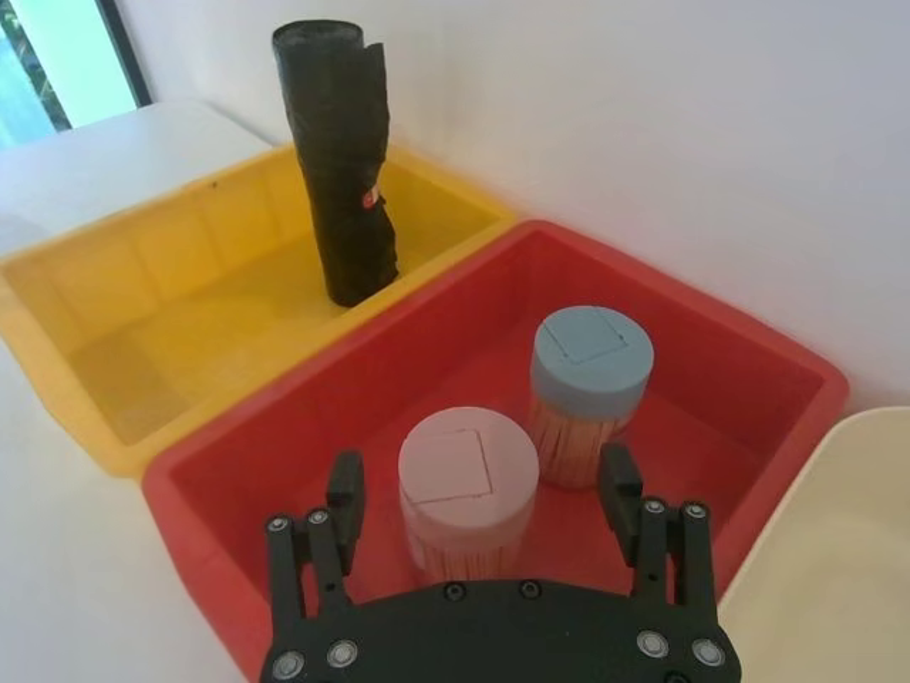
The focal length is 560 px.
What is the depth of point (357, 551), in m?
0.258
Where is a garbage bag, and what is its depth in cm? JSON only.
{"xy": [333, 77], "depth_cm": 26.2}
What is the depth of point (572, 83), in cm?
28.5
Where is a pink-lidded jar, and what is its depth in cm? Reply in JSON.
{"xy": [469, 470], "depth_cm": 19.6}
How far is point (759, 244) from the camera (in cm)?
25.8
